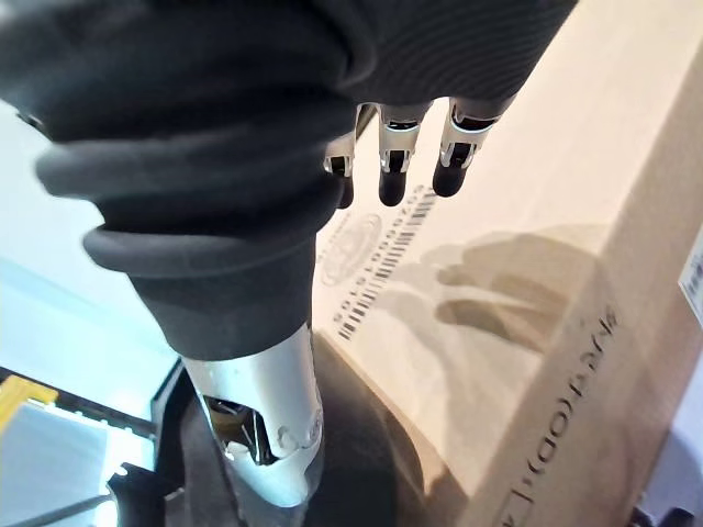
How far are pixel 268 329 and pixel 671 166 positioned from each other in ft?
0.496

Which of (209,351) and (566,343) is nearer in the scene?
(209,351)

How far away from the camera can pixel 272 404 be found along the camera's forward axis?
0.078 meters

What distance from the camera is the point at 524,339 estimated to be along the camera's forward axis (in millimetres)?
112

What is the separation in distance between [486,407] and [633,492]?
2.22 inches

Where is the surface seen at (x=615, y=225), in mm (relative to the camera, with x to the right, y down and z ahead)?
(90, -17, 111)

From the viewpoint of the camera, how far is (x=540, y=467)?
0.359ft

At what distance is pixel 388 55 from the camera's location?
59 mm

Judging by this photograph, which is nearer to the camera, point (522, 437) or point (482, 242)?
point (522, 437)

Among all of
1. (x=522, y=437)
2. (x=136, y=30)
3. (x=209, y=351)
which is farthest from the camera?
(x=522, y=437)

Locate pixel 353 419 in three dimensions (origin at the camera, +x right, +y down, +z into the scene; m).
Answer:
(0.004, 0.055, 0.128)

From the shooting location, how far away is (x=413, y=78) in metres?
0.067

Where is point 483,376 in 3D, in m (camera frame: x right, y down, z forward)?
(0.049, 0.035, 0.116)

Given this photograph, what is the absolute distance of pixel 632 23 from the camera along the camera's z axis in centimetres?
14.1

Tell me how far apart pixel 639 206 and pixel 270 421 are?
0.448 feet

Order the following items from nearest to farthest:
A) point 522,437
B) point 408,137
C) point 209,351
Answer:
point 209,351
point 522,437
point 408,137

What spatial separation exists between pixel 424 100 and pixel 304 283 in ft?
0.162

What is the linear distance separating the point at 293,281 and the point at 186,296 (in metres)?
0.019

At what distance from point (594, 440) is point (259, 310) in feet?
0.388

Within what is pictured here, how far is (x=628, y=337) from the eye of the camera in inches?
4.84

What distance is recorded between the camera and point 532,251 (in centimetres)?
12.5

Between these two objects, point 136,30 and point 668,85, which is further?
point 668,85

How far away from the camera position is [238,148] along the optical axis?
0.046 meters
